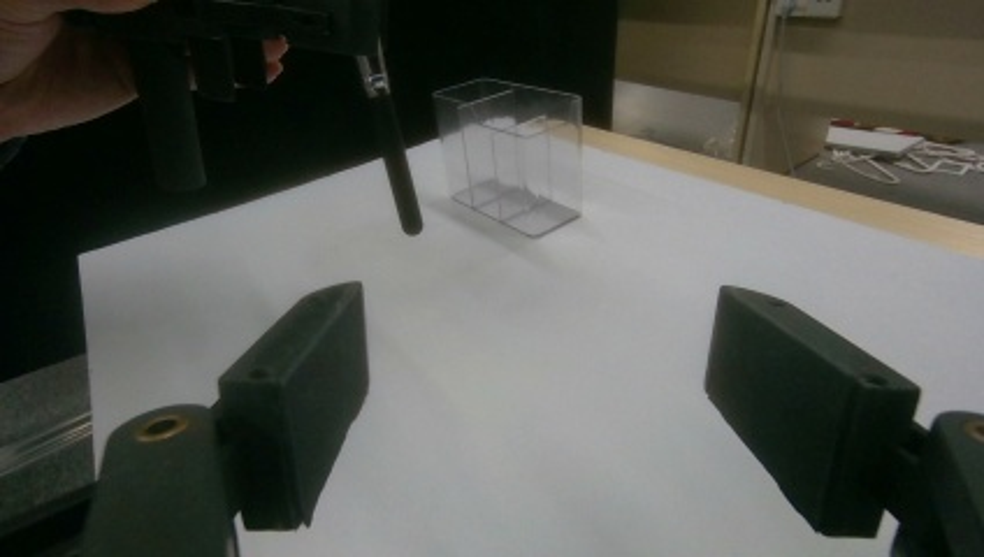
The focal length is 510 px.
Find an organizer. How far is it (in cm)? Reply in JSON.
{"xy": [507, 154], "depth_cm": 39.4}
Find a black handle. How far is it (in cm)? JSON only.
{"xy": [393, 158], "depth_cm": 25.8}
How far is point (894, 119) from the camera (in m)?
1.42
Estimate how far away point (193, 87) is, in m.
0.26
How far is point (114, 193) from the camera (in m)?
0.91
